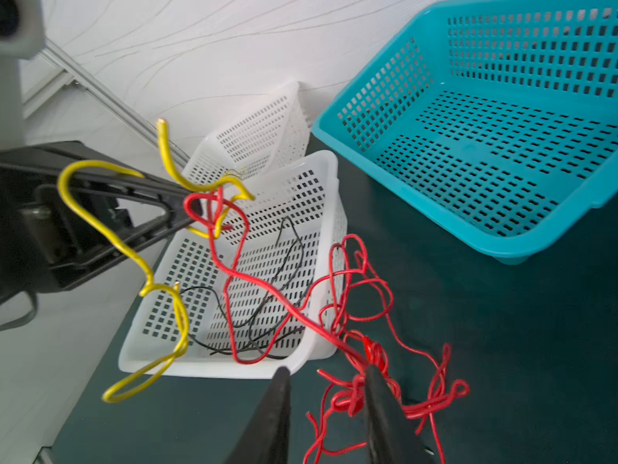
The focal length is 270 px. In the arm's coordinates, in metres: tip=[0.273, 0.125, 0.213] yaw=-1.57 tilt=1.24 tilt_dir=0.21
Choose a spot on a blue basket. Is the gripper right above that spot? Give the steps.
Blue basket: pixel (514, 106)
Going straight down, the gripper lands at: (447, 441)
Offset right in the image ≈ 0.191 m
Offset up in the image ≈ 0.345 m
Image right, in the arm's axes = (cos(yaw), sin(yaw)) = (cos(-1.57), sin(-1.57)) = (0.001, -1.000)
Image up, in the arm's axes = (-sin(yaw), cos(yaw)) = (1.000, 0.001)
Move = offset right × image right + offset up × image up = 0.191 × (0.001, -1.000) + 0.345 × (1.000, 0.001) = (0.345, -0.191) m
Target = tip + move = (0.273, 0.125) + (0.345, -0.191) = (0.618, -0.066) m
Distance to move = √(0.345² + (-0.191)²) = 0.394 m
Lined up (within 0.02 m)? 0.394 ≥ 0.02, so no
